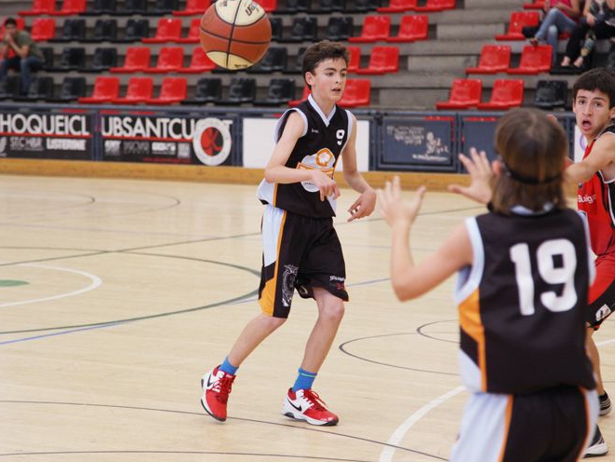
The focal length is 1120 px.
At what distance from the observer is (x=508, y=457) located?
2.65 meters

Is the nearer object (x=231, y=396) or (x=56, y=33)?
(x=231, y=396)

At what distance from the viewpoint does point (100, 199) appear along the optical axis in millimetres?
15379

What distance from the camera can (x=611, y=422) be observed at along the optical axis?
498 cm

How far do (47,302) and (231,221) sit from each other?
516cm

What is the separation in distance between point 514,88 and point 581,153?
2.74 meters

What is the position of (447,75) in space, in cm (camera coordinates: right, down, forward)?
(241, -265, 1910)

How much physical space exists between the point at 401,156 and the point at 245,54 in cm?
948

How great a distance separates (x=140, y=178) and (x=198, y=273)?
32.2 feet

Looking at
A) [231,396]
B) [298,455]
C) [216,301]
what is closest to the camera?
[298,455]

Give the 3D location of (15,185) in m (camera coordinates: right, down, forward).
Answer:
(-4.55, -0.70, 17.48)

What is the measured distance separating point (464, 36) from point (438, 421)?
15.4 m

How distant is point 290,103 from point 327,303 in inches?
541

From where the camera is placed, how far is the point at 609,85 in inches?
185

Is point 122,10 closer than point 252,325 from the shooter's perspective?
No

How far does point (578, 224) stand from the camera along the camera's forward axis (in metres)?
2.77

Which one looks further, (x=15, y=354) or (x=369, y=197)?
(x=15, y=354)

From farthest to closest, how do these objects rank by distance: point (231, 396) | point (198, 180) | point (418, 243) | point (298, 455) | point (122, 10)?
point (122, 10) > point (198, 180) > point (418, 243) > point (231, 396) > point (298, 455)

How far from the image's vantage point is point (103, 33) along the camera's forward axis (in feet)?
74.3

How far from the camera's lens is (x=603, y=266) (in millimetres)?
4938

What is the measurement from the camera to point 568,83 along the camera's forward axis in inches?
678

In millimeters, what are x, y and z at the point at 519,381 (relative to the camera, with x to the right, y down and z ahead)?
(508, 360, 2673)

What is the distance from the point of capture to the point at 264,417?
16.5 ft
